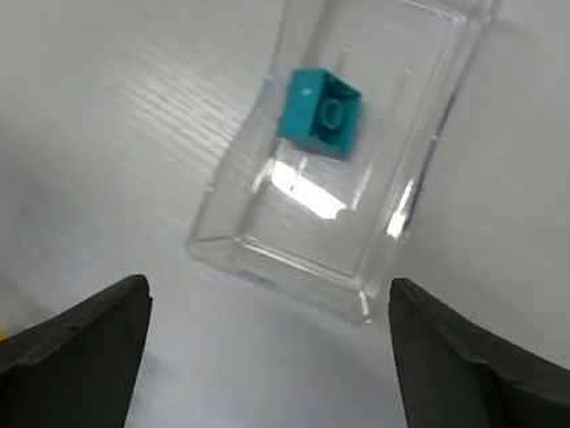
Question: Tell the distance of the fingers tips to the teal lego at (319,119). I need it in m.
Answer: Approx. 0.113 meters.

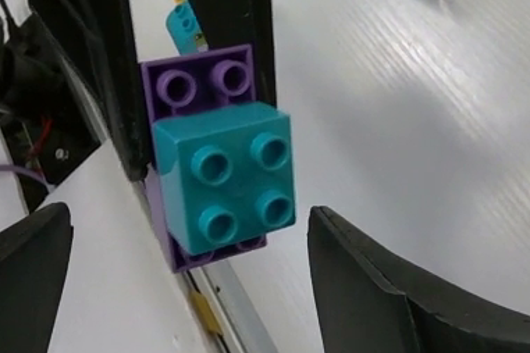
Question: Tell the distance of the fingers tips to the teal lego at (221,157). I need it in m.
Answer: Approx. 0.026 meters.

